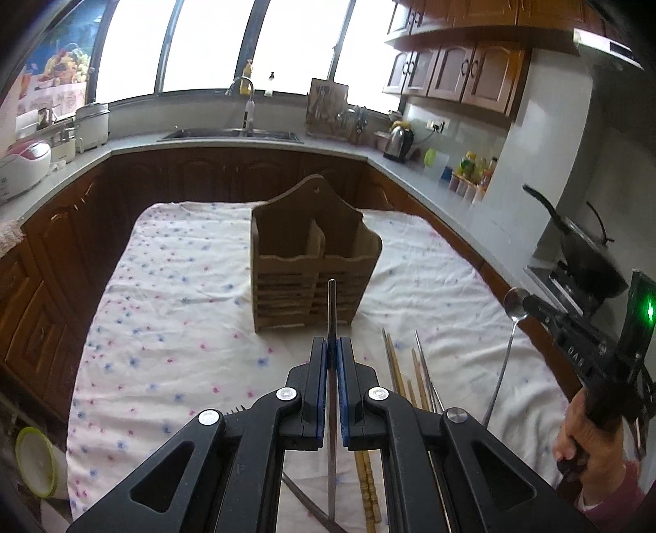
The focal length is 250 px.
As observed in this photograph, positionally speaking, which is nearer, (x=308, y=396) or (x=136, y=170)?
(x=308, y=396)

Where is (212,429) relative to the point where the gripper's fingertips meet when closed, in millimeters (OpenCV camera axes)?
(-33, 7, -75)

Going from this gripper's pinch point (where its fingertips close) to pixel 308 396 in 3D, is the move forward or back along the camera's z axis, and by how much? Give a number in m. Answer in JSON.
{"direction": "back", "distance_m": 0.054}

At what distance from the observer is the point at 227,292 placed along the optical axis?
0.352 m

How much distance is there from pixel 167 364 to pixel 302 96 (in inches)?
72.02

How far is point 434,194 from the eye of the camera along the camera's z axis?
0.943 metres

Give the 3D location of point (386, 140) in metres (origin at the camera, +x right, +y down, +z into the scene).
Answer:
(0.357, -0.925, 1.450)

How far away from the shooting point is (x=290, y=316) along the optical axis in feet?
1.051

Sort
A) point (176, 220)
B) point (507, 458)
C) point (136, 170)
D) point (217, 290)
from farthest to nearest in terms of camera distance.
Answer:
point (136, 170)
point (176, 220)
point (217, 290)
point (507, 458)

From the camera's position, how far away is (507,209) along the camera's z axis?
0.813 m

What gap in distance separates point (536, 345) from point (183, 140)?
5.304ft

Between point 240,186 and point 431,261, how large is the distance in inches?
41.50

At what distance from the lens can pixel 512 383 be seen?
32.2 centimetres

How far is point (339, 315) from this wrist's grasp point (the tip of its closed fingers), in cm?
22.0

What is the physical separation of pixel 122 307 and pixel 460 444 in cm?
41.0

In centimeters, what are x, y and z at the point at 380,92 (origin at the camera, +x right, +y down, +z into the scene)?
(39.7, -153.9, 161.6)

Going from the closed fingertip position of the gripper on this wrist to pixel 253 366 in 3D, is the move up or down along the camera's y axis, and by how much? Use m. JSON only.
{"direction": "down", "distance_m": 0.066}

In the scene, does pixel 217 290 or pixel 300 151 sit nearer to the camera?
pixel 217 290

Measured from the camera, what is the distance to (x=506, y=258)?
1.981 feet

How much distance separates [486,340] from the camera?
394mm

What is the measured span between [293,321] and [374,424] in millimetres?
269

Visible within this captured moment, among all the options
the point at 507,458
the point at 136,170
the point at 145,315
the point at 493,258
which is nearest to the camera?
the point at 507,458

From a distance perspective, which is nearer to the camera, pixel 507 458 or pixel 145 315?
pixel 507 458

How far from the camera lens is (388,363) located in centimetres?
32.3

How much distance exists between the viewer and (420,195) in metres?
0.879

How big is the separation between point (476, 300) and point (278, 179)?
112.0 cm

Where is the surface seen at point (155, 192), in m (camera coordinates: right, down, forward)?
(-0.944, -0.472, 1.042)
